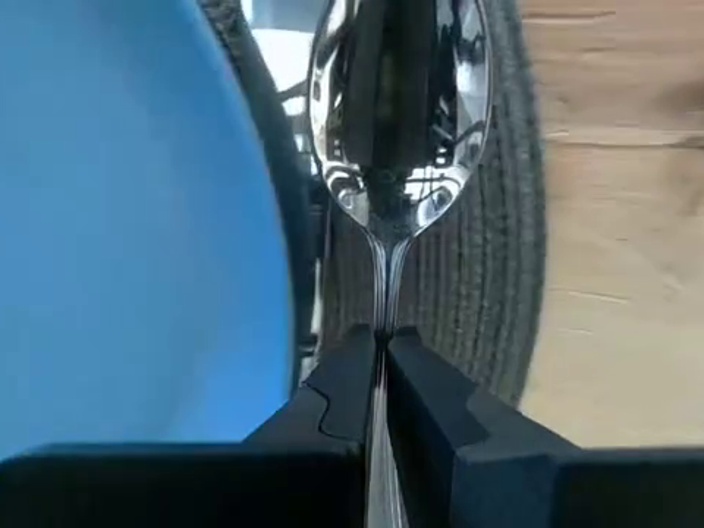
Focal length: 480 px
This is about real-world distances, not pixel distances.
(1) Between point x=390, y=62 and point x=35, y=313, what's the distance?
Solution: They're about 0.136 m apart.
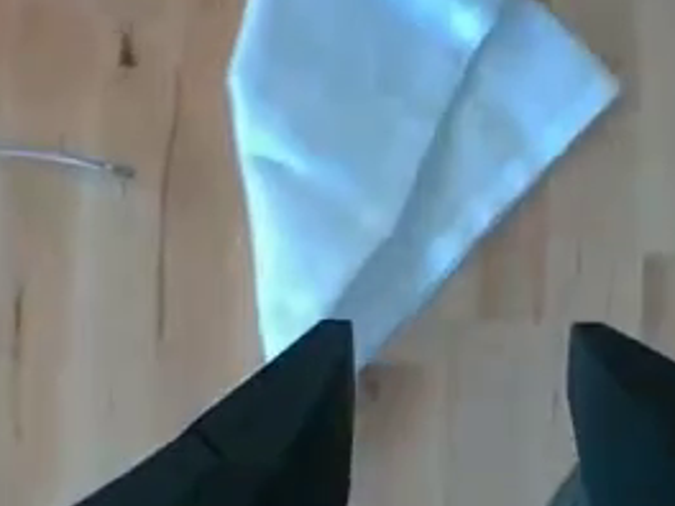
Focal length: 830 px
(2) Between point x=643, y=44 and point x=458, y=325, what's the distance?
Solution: They're about 0.163 m apart.
